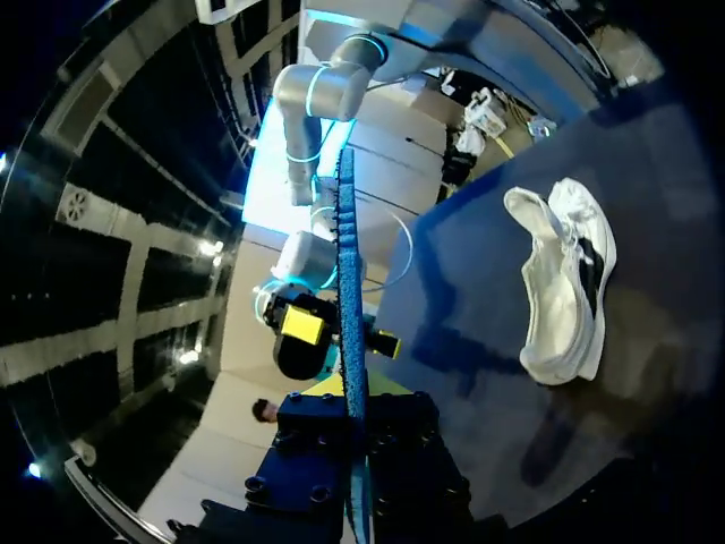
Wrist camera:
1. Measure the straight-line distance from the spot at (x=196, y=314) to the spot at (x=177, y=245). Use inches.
Between the spot at (x=196, y=314) and the spot at (x=177, y=245), the distance is 72.2 inches.
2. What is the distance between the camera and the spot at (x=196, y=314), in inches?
The distance between the lens and the spot at (x=196, y=314) is 181.5 inches.
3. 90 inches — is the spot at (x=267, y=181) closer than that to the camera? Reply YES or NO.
YES
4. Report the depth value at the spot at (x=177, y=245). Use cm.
The spot at (x=177, y=245) has a depth from the camera of 357.0 centimetres.
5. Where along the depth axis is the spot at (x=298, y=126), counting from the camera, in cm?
The camera sees the spot at (x=298, y=126) at a depth of 44.1 centimetres.
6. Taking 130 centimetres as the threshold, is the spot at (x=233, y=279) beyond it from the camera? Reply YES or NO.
YES
